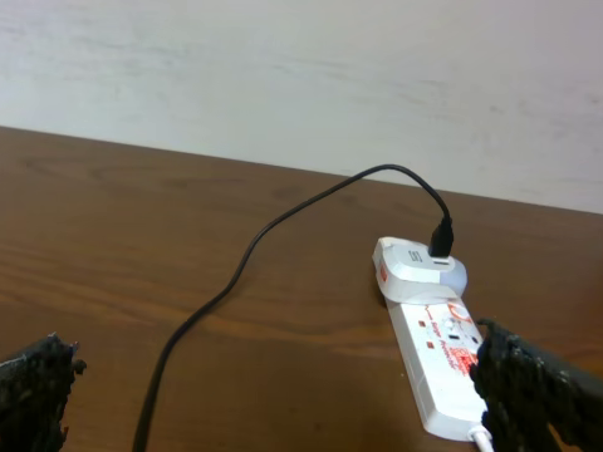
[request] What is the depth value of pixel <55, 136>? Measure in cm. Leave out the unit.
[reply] 58.8
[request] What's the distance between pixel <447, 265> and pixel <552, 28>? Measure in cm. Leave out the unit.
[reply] 39.4
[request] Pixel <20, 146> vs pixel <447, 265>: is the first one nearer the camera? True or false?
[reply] False.
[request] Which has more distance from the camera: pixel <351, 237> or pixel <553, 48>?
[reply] pixel <553, 48>
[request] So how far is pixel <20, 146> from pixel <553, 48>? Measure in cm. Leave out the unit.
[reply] 73.3
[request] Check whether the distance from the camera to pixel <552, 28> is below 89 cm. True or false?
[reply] True.
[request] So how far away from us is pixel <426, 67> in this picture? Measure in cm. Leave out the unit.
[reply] 55.9
